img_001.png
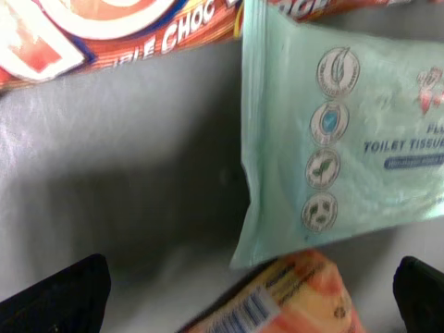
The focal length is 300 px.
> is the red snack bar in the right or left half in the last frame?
Left
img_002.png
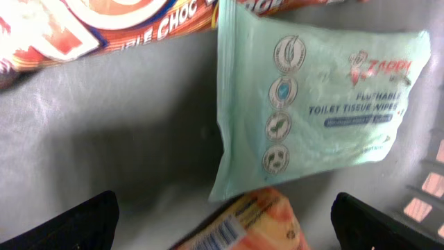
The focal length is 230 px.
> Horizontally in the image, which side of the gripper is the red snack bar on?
Left
